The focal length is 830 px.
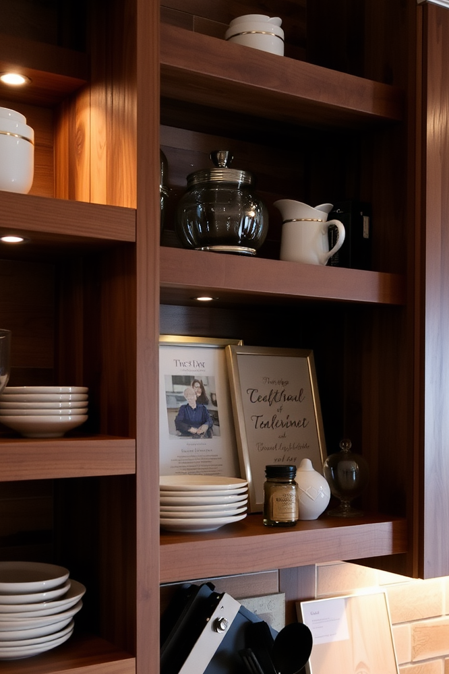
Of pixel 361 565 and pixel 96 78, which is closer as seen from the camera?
pixel 96 78

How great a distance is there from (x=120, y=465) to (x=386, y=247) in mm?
728

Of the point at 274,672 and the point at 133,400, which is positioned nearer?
the point at 133,400

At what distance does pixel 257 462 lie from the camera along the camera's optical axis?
5.39 ft

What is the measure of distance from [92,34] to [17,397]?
625 millimetres

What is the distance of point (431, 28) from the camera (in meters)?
1.56

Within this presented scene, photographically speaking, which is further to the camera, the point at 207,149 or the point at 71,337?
the point at 207,149

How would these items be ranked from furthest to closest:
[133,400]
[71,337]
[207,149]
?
1. [207,149]
2. [71,337]
3. [133,400]

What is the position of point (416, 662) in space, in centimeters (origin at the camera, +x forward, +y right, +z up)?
(184, 44, -74)

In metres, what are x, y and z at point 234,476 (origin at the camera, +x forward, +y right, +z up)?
(1.62, 0.02, -0.28)

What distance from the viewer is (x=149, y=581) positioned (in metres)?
1.22

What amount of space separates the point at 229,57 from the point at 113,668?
992 millimetres

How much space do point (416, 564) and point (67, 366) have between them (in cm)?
74

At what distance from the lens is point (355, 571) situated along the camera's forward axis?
1765mm

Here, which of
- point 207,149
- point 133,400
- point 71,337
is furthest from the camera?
point 207,149

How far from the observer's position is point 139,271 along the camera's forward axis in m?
1.24

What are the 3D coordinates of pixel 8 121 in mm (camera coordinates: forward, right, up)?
(1196, -309, 307)

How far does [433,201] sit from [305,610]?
0.85m

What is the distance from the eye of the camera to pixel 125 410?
1.25 meters

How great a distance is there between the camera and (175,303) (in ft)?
5.30

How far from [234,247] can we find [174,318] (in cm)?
24

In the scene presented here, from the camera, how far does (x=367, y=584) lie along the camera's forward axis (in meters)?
1.78

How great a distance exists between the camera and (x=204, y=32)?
169cm
